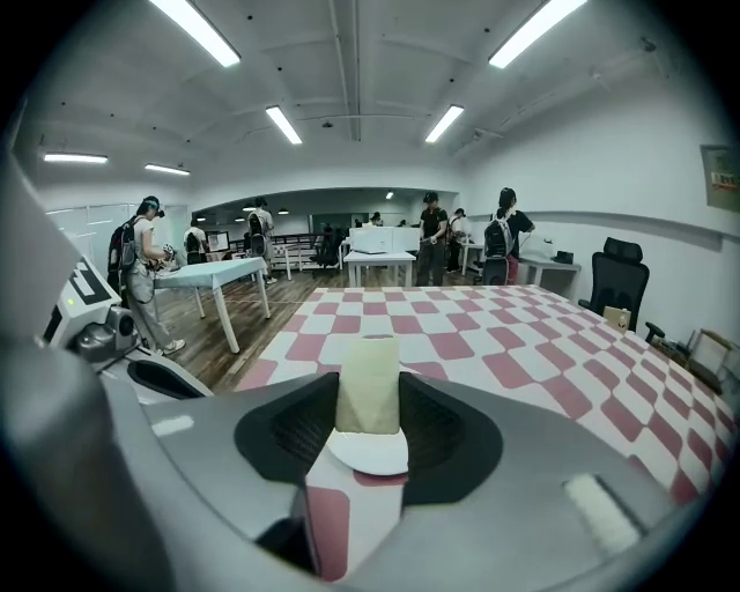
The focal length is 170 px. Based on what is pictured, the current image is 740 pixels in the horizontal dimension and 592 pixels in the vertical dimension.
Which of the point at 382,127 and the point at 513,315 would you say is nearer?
the point at 513,315

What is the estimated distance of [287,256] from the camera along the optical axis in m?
3.580

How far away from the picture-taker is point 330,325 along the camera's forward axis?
39.6 centimetres

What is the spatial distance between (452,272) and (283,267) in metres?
4.492

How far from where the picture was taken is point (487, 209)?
3266 millimetres

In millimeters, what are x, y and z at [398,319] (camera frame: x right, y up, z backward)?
(68, -71, -419)

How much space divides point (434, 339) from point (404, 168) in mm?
4790

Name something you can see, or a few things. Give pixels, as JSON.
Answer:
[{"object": "white plate", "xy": [368, 454]}]

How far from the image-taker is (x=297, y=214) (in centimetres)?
504.0

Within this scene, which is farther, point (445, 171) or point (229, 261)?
point (445, 171)

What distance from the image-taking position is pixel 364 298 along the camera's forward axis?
0.550 m

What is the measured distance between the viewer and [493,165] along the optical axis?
278.3cm

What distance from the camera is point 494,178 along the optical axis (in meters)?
2.842

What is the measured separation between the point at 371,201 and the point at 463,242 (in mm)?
2953

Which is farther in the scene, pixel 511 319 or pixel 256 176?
pixel 256 176

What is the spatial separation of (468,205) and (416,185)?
1456 mm

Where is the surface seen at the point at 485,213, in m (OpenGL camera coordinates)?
(2.605, 1.761, -3.370)

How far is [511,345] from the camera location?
289 millimetres
